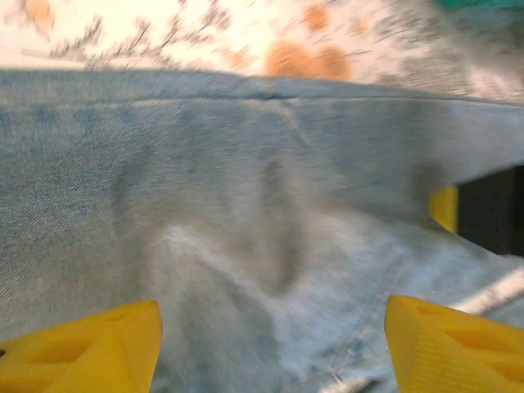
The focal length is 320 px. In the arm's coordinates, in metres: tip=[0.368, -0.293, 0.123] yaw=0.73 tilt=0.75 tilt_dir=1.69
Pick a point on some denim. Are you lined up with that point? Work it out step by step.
Denim: at (246, 180)
Going straight down, the gripper lands at: (186, 280)
Gap right in the image ≈ 0.037 m
Gap up in the image ≈ 0.061 m
Image right, in the arm's axes = (cos(yaw), sin(yaw)) = (cos(0.73), sin(0.73)) = (0.745, 0.667)
Image up, in the arm's axes = (-sin(yaw), cos(yaw)) = (-0.667, 0.745)
Move = gap right · image right + gap up · image up = 0.037 · (0.745, 0.667) + 0.061 · (-0.667, 0.745) = (-0.013, 0.070) m
Goal = tip + move = (0.368, -0.293) + (-0.013, 0.070) = (0.355, -0.223) m
Distance to move = √((-0.013)² + 0.070²) = 0.071 m
Lined up (within 0.02 m)? 0.071 ≥ 0.02, so no
